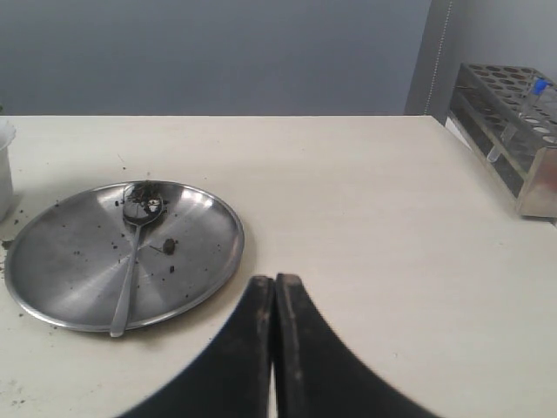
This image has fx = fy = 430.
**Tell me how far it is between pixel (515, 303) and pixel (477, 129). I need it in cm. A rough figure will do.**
29 centimeters

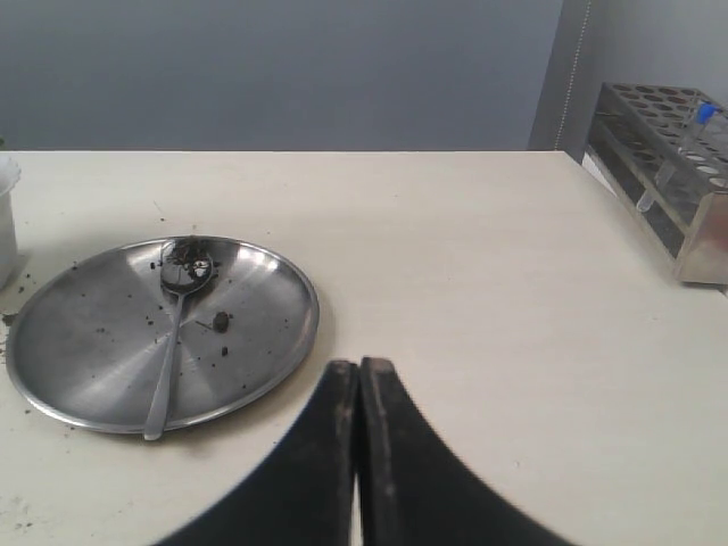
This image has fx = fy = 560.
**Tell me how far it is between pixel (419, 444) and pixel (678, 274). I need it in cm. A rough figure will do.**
47 centimeters

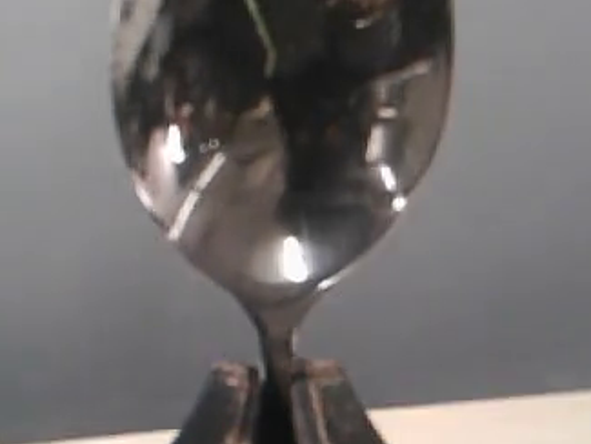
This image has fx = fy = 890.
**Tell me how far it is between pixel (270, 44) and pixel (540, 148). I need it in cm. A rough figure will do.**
75 centimeters

